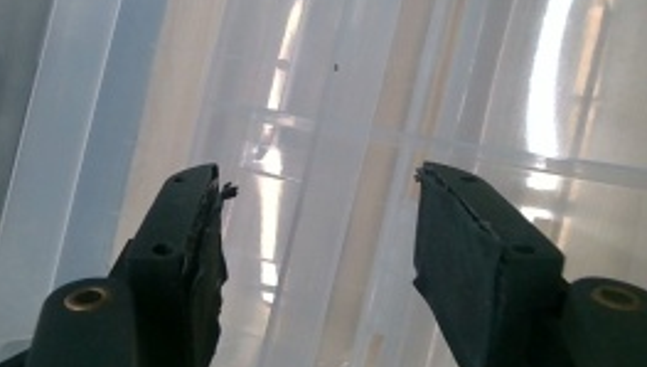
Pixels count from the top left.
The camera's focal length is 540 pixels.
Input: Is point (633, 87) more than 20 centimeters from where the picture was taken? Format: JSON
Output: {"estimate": true}
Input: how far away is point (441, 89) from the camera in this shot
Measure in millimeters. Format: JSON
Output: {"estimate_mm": 308}
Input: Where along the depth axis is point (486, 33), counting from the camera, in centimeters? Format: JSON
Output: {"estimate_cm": 30.1}
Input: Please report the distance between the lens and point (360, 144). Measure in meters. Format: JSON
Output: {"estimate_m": 0.326}
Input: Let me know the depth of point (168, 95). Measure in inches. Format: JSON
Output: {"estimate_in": 16.1}
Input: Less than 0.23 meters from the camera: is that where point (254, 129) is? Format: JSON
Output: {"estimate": false}
